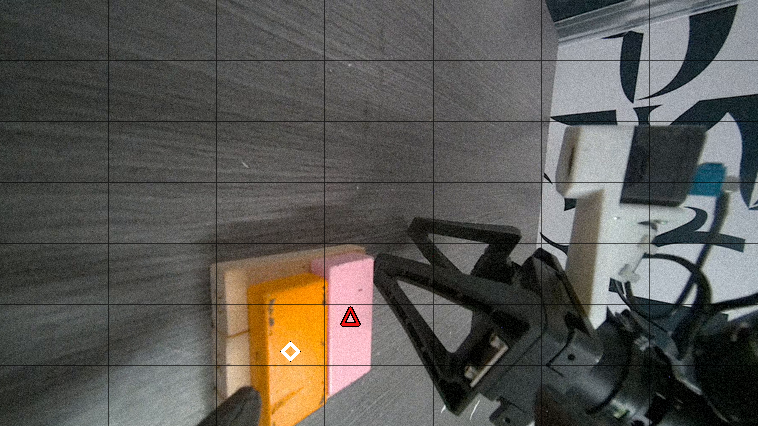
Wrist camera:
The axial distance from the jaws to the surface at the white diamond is 0.9 in.
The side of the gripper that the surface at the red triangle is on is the left.
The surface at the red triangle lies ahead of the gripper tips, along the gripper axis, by 1.9 in.
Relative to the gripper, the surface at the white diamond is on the left.
